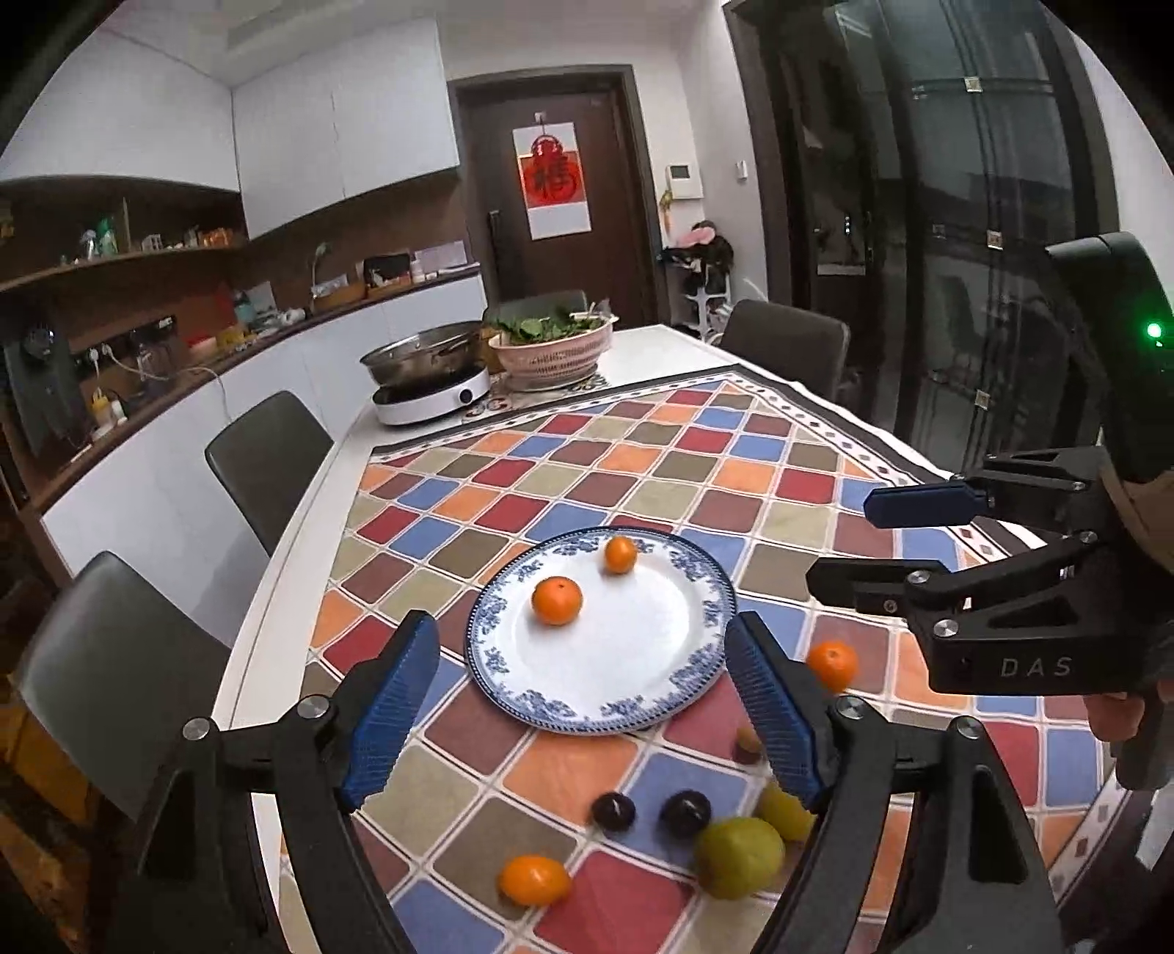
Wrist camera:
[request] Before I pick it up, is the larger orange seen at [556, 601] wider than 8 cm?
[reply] nope
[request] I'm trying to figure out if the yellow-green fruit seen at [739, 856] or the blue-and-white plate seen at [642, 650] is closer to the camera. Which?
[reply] the yellow-green fruit
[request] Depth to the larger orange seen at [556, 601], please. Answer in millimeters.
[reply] 344 mm
